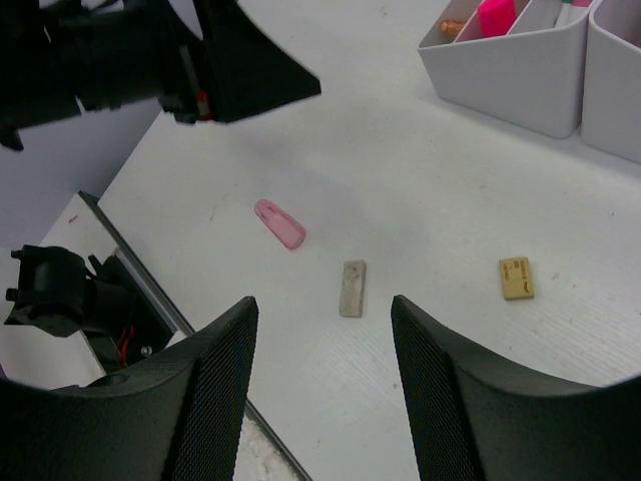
In this wrist-cam shot, is the white organiser box at (519,77) on the left or the right side of the fingers?
right
What's the remaining forward stroke to the white organiser box at (519,77), in centimeters? Leave out the unit.
21.1
